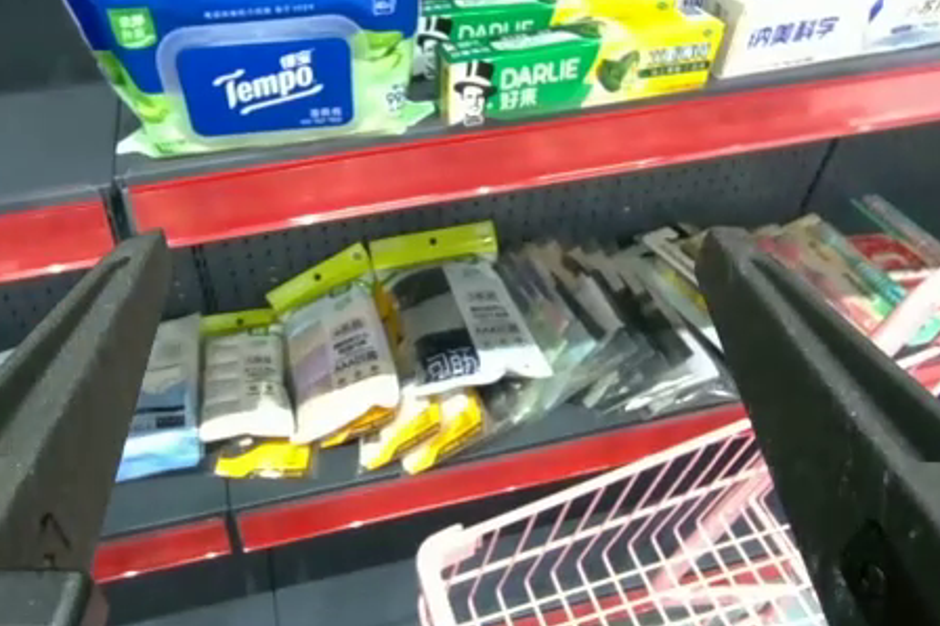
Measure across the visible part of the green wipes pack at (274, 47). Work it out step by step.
Real size ≈ 17.5 cm
Edges: (100, 63), (412, 36)
Size in pixels = √((412 − 100)² + (63 − 36)²) = 313 px
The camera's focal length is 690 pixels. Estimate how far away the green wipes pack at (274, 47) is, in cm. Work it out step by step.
Depth = focal length × real size / size in pixels = 690 × 17.5 / 313 = 38.6 cm
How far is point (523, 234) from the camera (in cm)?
93.5
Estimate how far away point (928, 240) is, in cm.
94.6
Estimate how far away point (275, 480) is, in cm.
78.2
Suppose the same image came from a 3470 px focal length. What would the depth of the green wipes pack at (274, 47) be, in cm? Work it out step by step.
Depth = focal length × real size / size in pixels = 3470 × 17.5 / 313 = 194.0 cm
